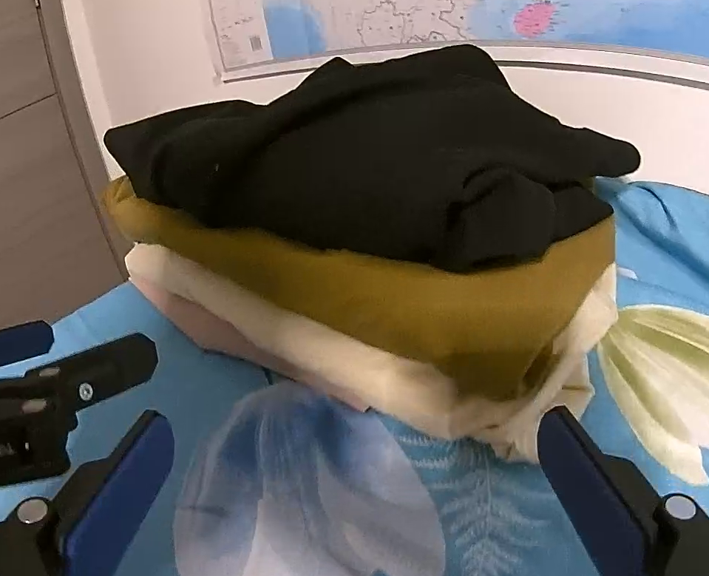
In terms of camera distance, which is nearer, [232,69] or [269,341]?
[269,341]

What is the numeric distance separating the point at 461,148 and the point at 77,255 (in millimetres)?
1378

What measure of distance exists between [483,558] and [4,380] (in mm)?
179

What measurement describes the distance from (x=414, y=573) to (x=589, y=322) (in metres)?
0.139

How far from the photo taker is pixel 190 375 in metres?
0.283

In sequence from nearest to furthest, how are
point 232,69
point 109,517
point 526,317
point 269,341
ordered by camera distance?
point 109,517 → point 526,317 → point 269,341 → point 232,69

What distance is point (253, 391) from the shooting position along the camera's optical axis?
0.264m

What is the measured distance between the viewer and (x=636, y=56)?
0.832 feet

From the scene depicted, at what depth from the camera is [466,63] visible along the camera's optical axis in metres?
0.291

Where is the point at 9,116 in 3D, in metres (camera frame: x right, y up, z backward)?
(-0.940, 0.467, -0.925)

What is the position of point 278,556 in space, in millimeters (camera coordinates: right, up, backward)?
(-33, -115, -171)

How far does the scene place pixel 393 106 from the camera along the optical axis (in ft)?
0.692

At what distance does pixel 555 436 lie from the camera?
99 mm

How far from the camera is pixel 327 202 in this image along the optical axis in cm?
19.6

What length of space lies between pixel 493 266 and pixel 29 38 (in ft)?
4.419

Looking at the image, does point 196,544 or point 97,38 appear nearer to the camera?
point 196,544

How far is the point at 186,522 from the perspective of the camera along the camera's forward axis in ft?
0.625

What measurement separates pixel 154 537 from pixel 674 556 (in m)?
0.213

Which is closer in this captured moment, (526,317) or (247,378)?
(526,317)

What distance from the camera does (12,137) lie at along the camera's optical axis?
3.119 feet

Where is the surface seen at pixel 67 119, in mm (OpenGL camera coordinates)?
(-813, 476, -1052)

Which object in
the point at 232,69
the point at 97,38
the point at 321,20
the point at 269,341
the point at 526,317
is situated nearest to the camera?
the point at 526,317
